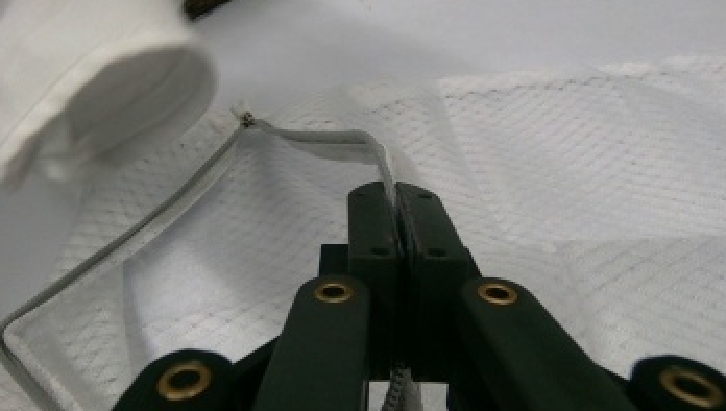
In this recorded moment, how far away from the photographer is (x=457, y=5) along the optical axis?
0.33 m

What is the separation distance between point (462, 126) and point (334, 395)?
20.9cm

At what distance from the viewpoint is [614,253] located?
186 millimetres

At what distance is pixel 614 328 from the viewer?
16.5cm

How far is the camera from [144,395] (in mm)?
53

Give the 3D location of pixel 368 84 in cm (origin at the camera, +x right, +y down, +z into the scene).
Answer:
(0.3, -7.3, 27.2)

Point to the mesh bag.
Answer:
(628, 195)

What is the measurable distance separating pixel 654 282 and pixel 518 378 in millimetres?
156

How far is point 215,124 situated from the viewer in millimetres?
255

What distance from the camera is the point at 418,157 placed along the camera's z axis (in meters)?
0.23

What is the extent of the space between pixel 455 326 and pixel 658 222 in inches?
6.46

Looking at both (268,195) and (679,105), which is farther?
(679,105)

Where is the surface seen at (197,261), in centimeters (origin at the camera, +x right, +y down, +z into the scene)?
(-7.1, 2.4, 19.3)

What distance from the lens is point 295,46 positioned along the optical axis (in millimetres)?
308

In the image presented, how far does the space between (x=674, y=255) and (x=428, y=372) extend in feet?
0.51

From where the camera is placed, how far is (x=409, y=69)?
281 mm

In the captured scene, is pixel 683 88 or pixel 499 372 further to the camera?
pixel 683 88

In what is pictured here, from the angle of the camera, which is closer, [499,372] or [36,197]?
[499,372]
